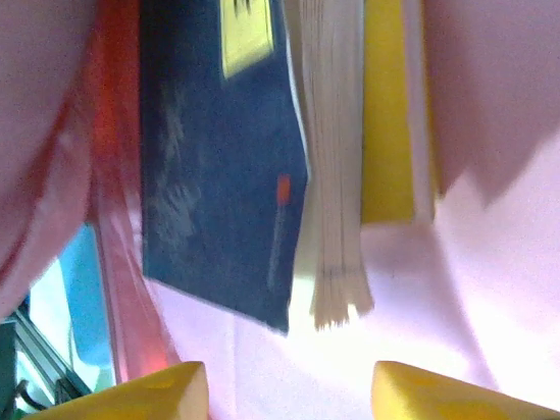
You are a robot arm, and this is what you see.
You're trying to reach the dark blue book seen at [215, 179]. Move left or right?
left
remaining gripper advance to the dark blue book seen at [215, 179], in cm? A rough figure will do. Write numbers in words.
six centimetres
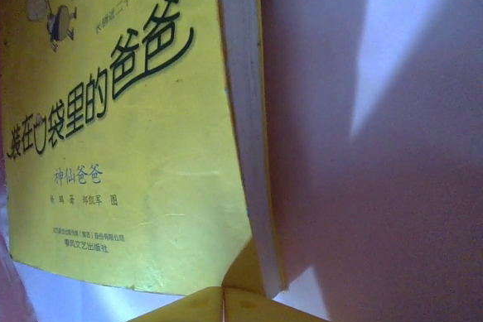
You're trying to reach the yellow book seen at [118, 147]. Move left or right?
left
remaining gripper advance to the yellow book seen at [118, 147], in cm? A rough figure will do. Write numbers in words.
four centimetres
